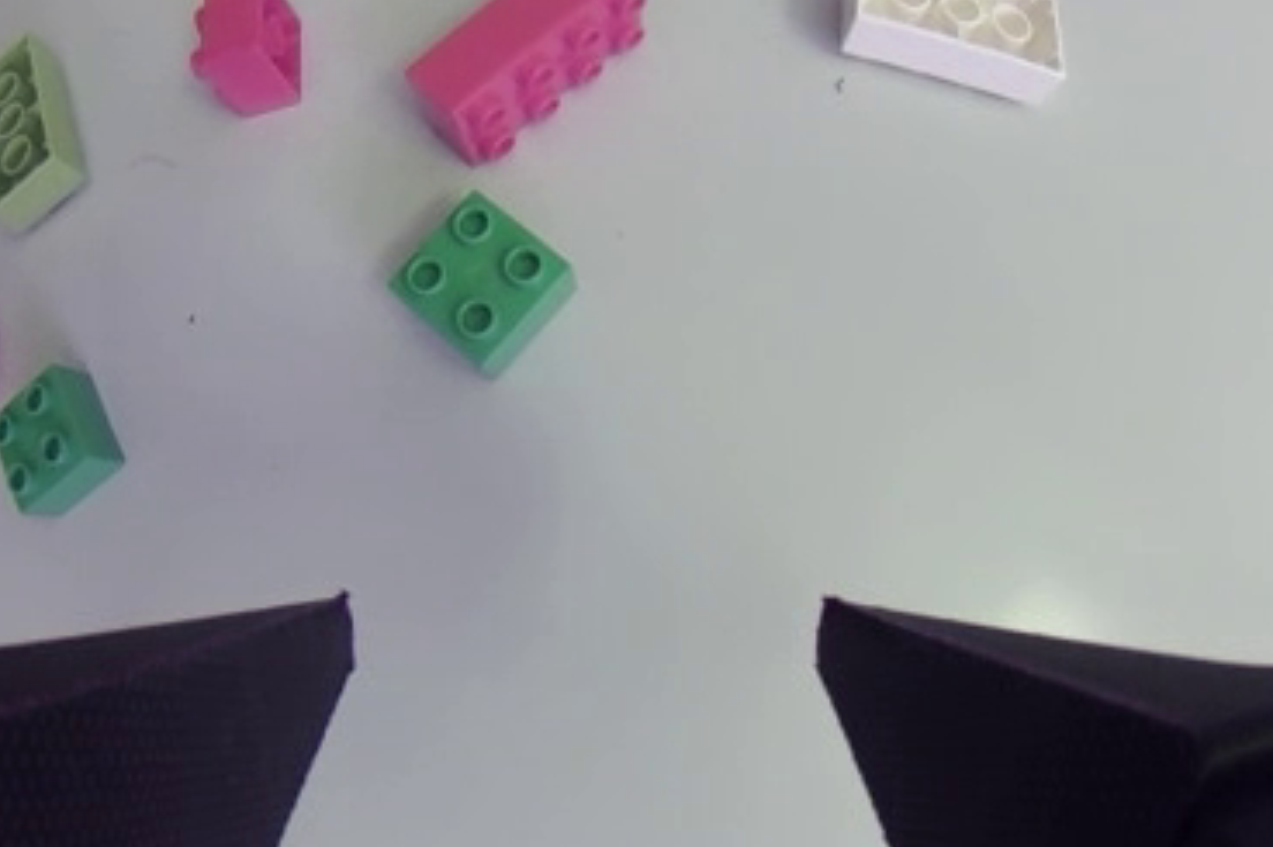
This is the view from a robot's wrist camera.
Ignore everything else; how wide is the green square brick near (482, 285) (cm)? 3.5 centimetres.
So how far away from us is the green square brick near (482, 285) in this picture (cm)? 17.7 centimetres.
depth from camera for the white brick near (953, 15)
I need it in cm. 18.3 centimetres.
